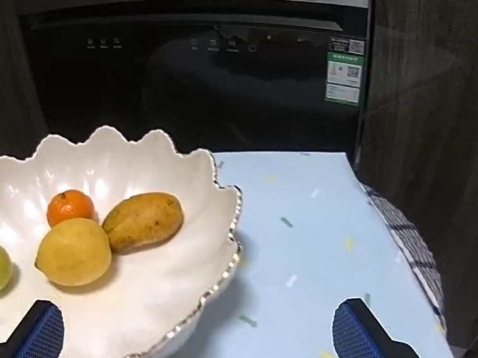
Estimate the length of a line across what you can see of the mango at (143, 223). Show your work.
Real size: about 4.6 cm
Endpoints: (137, 195), (149, 246)
Size in pixels = sqrt((149 - 137)^2 + (246 - 195)^2) = 52 px
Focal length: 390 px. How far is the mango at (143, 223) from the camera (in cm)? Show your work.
Depth = focal length * real size / size in pixels = 390 * 4.6 / 52 = 34.5 cm
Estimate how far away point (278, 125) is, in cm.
51.9
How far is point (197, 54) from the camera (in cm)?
50.8
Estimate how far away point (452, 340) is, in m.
0.596
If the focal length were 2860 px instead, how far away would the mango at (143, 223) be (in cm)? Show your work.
Depth = focal length * real size / size in pixels = 2860 * 4.6 / 52 = 253.0 cm
